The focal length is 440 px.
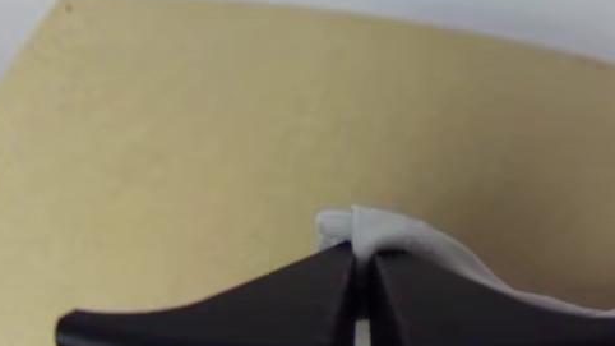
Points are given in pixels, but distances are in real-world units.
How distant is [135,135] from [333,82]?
161mm

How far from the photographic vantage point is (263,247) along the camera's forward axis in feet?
0.874

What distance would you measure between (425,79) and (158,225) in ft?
0.805

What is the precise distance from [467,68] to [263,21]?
0.637 feet

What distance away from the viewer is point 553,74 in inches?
15.26

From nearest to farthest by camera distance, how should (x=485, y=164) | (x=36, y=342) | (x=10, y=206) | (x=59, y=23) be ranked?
(x=36, y=342), (x=10, y=206), (x=485, y=164), (x=59, y=23)

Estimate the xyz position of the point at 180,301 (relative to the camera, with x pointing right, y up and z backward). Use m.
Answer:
(-0.074, -0.075, -0.242)

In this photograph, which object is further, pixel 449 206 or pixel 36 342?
pixel 449 206

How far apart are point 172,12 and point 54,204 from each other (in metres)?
0.219

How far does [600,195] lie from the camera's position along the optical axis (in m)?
0.305

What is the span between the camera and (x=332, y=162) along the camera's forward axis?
12.04 inches

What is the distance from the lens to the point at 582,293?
0.841ft

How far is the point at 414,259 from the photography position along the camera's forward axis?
0.086 m

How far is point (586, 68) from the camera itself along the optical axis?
403 millimetres

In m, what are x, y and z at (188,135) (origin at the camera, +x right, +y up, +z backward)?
(-0.086, 0.025, -0.309)

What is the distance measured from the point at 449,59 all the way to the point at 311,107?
0.147 m

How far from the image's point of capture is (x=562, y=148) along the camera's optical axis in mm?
331

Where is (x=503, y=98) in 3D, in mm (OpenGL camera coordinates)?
(172, 64, -359)

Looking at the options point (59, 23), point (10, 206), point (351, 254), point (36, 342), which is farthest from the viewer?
point (59, 23)

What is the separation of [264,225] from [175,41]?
195mm

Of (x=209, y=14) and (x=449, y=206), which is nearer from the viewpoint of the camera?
(x=449, y=206)

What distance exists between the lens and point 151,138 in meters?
0.305

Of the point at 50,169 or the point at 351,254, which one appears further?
the point at 50,169
